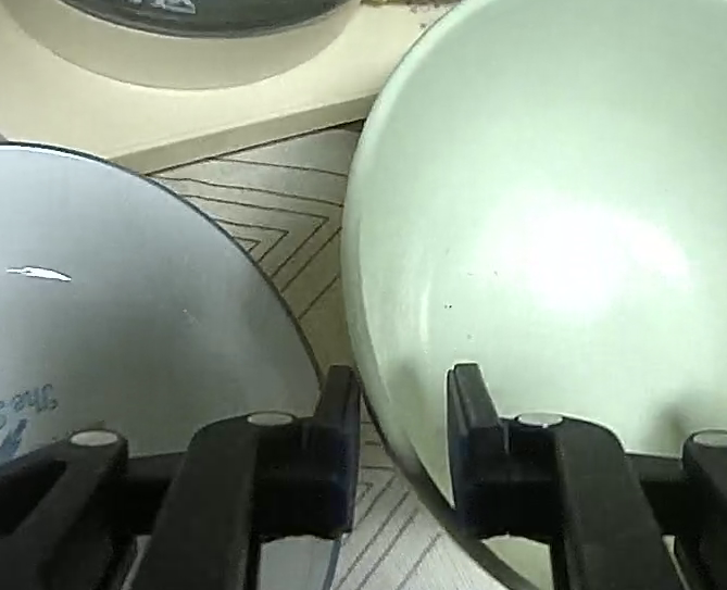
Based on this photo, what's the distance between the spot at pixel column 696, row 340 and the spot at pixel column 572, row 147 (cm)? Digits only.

6.5

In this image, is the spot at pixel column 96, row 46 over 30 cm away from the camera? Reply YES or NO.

NO

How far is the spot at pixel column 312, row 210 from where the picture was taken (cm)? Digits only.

26.7

